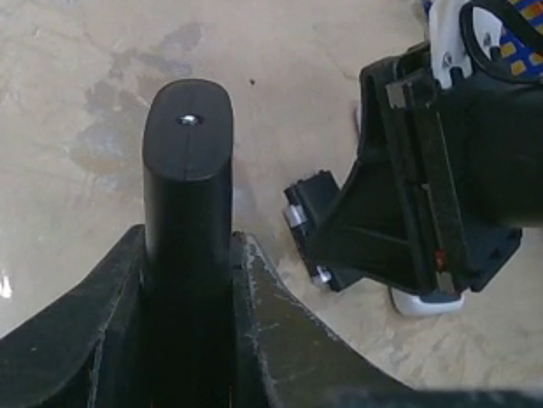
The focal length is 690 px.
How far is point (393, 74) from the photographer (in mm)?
265

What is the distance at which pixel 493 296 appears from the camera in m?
0.482

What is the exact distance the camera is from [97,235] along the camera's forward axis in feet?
0.956

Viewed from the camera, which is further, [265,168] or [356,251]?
[265,168]

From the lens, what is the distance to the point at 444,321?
17.19 inches

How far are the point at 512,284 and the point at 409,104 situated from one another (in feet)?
0.953

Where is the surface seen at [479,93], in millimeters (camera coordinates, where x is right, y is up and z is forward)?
(81, 44, 269)

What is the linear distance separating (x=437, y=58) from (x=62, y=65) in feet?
0.536

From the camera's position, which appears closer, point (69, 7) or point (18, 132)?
point (18, 132)

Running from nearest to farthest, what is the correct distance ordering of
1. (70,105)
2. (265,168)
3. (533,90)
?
(533,90) < (70,105) < (265,168)

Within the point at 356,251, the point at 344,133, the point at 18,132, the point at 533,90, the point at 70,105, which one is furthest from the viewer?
the point at 344,133

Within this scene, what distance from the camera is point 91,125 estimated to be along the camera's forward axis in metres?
0.304

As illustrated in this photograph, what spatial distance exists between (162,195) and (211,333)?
2.7cm

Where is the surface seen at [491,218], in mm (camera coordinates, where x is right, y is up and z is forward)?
(85, -5, 272)

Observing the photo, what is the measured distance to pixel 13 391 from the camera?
7.1cm

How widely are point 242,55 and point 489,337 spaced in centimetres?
24.7

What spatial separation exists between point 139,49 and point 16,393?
28.3 centimetres

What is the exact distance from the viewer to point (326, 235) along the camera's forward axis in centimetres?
33.8

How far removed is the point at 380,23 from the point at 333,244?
0.216 m

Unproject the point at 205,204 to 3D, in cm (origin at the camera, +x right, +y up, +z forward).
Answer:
(-0.9, 0.0, 9.7)

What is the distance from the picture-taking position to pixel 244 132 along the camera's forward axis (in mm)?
367

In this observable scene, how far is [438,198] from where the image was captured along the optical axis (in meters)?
0.267

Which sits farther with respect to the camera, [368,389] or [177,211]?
[177,211]
